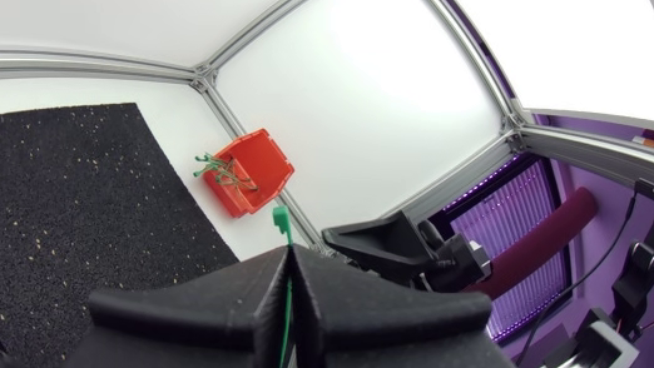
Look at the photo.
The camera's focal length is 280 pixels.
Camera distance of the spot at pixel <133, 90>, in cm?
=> About 49.3 cm.
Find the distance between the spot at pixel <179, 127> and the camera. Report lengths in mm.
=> About 596 mm.
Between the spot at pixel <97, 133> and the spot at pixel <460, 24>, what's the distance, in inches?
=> About 36.8 in.
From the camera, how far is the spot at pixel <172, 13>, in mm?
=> About 462 mm.
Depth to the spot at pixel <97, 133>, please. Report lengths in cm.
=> About 33.8 cm.
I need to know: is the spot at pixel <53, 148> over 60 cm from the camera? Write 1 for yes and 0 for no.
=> 0
